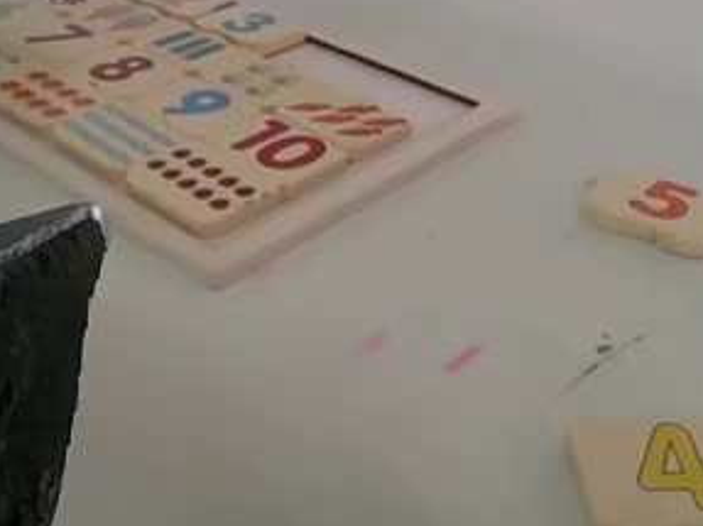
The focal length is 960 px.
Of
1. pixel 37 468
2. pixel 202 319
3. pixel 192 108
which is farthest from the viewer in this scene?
pixel 192 108

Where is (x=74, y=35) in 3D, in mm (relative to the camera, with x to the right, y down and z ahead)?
(-97, -80, 328)

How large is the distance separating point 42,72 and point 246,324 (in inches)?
5.57

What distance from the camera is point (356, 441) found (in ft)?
0.601

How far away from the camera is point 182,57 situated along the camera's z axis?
1.036ft

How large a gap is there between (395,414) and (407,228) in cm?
6.6

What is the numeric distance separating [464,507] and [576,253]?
0.089m

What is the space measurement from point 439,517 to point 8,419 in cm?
10.7

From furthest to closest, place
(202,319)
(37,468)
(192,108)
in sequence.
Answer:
(192,108) > (202,319) > (37,468)

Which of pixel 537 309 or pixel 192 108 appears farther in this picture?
pixel 192 108

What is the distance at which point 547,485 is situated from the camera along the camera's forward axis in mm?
177

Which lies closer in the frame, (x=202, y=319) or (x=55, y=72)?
(x=202, y=319)

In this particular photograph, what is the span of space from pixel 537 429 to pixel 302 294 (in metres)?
0.062

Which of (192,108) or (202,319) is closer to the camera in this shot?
(202,319)

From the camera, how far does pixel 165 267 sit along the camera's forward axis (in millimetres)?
226

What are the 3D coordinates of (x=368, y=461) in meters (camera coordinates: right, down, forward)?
(0.003, 0.036, 0.179)

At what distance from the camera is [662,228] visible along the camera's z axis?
0.798 ft

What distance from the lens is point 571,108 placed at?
0.999 feet

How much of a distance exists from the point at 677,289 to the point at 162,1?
8.79 inches

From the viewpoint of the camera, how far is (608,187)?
0.851 ft

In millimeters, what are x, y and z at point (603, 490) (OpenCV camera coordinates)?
(45, 40, 174)

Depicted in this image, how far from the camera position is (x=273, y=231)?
9.42 inches

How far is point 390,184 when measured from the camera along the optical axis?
0.260m
